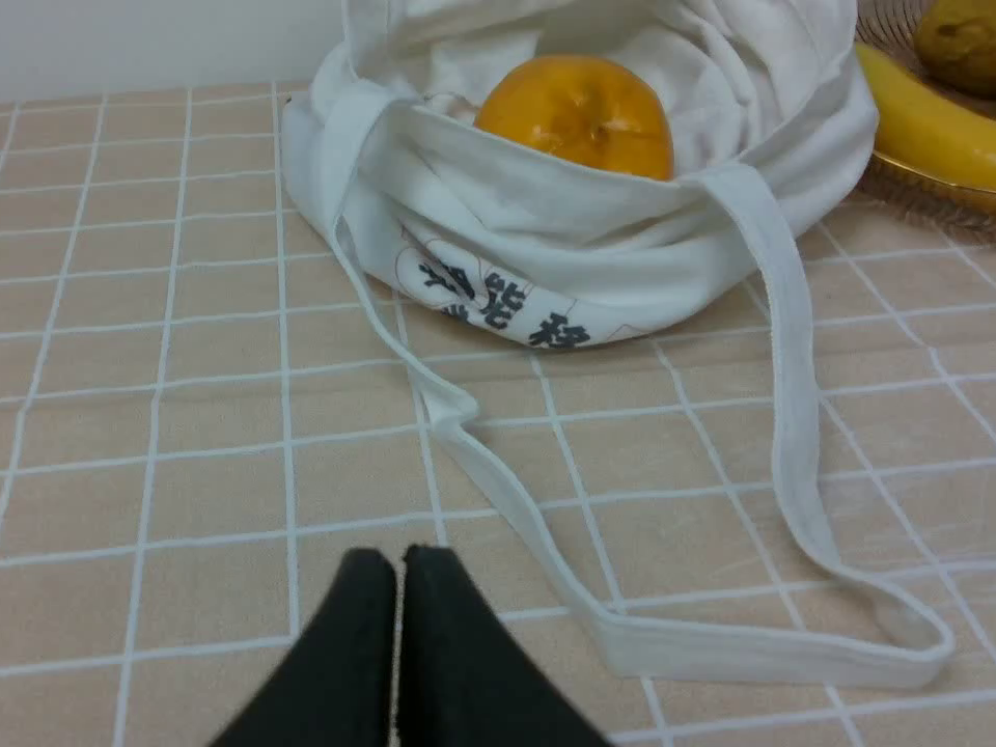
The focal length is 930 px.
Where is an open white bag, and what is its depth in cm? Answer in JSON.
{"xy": [541, 238], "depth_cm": 33.2}
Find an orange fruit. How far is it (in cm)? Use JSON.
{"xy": [579, 115], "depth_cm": 35.0}
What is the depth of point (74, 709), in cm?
25.2
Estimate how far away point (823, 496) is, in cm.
30.0
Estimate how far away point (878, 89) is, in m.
0.437
